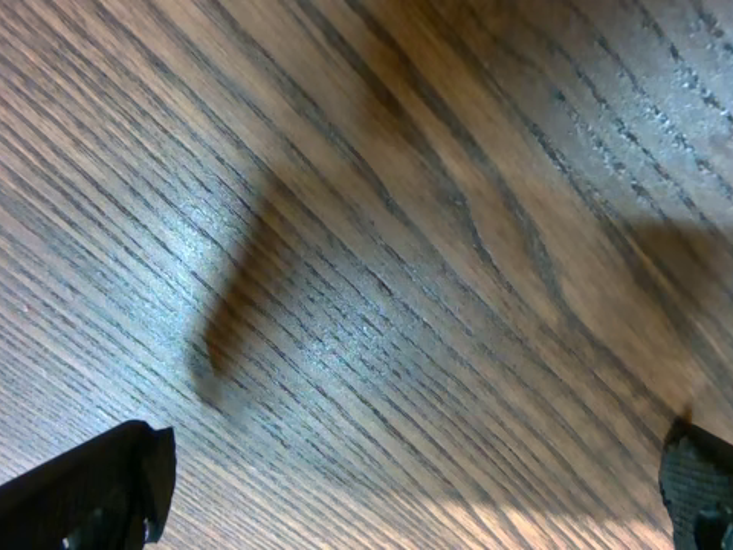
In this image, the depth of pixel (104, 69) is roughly 8.0 cm.
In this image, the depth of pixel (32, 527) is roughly 6.6 cm.
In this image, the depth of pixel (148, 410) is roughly 11.3 cm.
